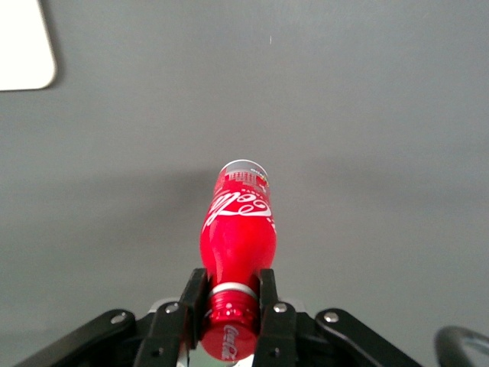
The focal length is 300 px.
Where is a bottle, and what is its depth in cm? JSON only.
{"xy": [238, 222], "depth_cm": 16.0}
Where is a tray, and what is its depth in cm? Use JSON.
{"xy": [23, 46], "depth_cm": 38.4}
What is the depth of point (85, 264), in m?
0.496
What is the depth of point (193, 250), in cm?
48.9
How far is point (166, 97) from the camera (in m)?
0.411
